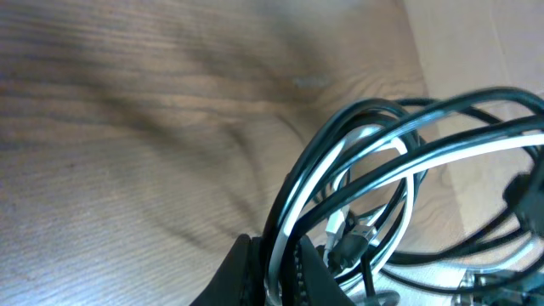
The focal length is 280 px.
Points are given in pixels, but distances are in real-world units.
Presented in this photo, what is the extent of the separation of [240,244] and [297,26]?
15.19 inches

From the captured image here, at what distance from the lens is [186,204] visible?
0.804 ft

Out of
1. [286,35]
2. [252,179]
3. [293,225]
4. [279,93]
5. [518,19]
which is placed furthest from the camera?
[518,19]

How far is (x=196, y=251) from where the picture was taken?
0.244m

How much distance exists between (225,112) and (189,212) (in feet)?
0.353

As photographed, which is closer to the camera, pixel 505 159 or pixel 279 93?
pixel 279 93

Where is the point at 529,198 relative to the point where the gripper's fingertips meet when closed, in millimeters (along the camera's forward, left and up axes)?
(27, -116, 14)

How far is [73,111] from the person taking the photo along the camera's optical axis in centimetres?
20.0

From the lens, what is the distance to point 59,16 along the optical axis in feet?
0.672

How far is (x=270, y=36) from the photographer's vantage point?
1.176 ft

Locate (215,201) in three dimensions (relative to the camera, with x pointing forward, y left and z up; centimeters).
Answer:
(26.5, 5.6, -4.6)

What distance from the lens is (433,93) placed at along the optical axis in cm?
74.1

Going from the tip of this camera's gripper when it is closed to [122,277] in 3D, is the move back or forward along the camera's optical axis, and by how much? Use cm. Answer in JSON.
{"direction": "forward", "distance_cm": 10.8}

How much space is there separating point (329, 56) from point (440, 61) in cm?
44.8

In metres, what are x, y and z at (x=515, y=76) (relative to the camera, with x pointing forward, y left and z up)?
(0.618, -0.546, 0.175)

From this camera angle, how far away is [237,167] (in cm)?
28.9

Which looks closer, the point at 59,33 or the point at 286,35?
the point at 59,33

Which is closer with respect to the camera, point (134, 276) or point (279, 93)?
point (134, 276)

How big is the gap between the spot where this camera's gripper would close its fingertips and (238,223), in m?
0.189

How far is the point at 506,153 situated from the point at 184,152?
76.0 centimetres

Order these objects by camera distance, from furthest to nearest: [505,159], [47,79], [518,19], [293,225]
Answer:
1. [505,159]
2. [518,19]
3. [47,79]
4. [293,225]

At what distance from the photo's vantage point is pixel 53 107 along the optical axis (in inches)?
7.58

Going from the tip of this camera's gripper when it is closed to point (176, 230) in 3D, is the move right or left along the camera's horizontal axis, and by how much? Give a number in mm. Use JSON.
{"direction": "left", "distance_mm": 83}

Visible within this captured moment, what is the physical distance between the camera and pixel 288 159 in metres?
0.341

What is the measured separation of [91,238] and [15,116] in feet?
0.309

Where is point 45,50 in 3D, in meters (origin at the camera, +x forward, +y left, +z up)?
(0.195, 0.163, 0.074)

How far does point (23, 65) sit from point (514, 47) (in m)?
0.844
